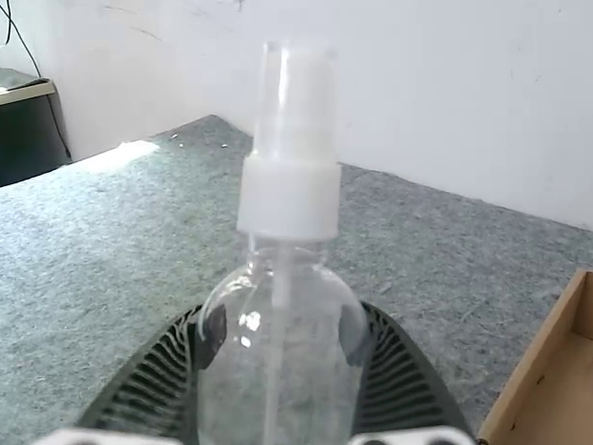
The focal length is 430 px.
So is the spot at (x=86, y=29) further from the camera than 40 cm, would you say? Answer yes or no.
yes
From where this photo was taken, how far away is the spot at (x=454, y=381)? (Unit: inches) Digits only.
10.7
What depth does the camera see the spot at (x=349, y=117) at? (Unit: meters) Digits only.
0.518
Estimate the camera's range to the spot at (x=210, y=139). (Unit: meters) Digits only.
0.612
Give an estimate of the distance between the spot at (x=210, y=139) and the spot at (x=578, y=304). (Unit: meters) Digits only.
0.483
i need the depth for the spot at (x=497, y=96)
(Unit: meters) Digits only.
0.412
